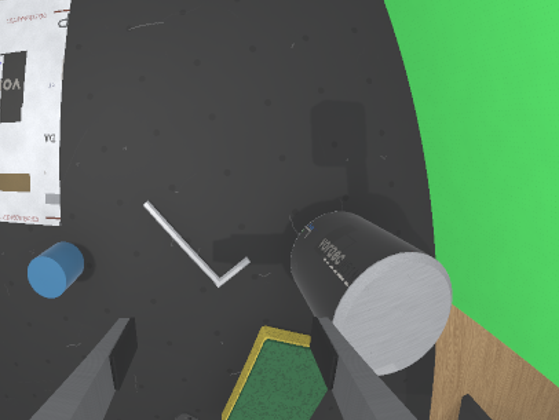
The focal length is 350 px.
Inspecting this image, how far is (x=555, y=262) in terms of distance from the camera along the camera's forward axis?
44.9 cm

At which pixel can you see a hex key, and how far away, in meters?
(192, 252), 0.247 meters

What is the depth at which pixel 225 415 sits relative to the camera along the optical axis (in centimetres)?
27.5

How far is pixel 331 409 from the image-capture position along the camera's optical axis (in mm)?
310

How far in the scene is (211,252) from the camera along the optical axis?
25.5 centimetres

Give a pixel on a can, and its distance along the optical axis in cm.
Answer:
(372,288), 16.0 cm

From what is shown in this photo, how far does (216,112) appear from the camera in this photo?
0.774 ft

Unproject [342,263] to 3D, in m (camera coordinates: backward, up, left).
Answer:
(-0.183, -0.028, -0.034)

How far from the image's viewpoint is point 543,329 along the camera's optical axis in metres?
0.49

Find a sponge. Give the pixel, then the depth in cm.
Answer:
(274, 389), 26.0 cm

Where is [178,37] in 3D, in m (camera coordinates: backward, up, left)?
(-0.220, 0.124, 0.069)

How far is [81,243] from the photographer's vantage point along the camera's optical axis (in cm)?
23.5

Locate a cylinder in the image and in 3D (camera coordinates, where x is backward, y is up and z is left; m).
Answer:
(55, 269), at (-0.199, -0.042, 0.151)

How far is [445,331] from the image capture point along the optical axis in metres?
1.15
